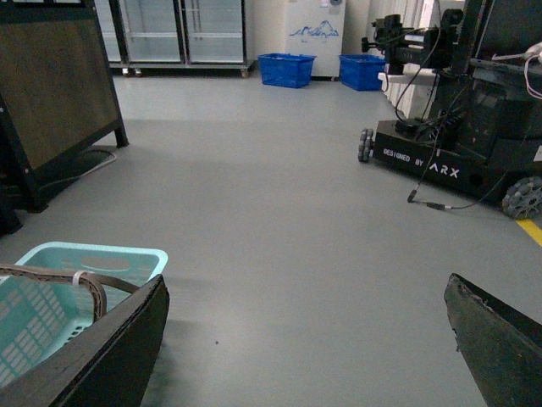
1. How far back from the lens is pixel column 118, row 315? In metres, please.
roughly 0.079 meters
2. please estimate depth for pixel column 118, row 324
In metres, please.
roughly 0.076 meters
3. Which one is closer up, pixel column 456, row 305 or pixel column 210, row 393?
pixel column 456, row 305
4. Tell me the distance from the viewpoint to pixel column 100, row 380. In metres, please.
roughly 0.068 meters
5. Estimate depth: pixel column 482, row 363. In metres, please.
roughly 0.084 meters
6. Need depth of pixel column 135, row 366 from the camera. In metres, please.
roughly 0.081 meters
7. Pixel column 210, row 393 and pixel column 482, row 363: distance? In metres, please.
roughly 0.658 meters
